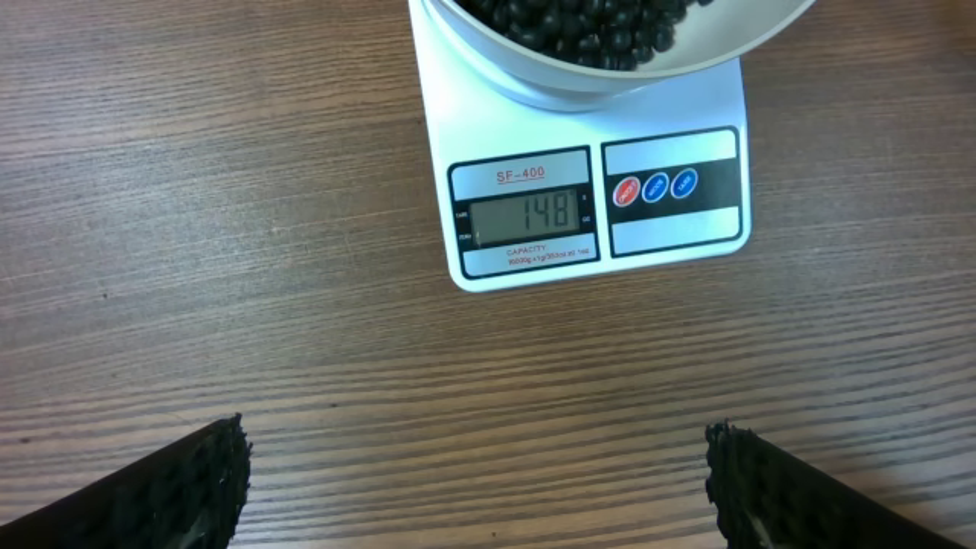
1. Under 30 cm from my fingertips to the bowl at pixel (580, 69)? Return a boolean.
True
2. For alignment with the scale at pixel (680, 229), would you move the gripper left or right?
Right.
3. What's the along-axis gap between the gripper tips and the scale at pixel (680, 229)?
158 mm.
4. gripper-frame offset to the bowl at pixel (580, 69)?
28 mm right, then 63 mm up, then 91 mm forward.
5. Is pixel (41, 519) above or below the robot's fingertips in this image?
Below.
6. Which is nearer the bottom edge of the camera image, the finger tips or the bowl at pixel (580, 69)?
The finger tips.
